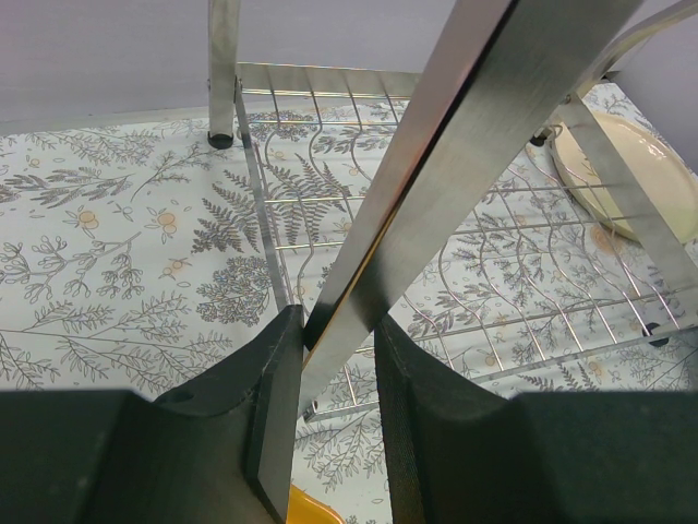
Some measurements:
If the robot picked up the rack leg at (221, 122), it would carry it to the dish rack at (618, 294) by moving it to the right in the frame.
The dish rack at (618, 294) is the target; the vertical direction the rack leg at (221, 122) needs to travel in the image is down.
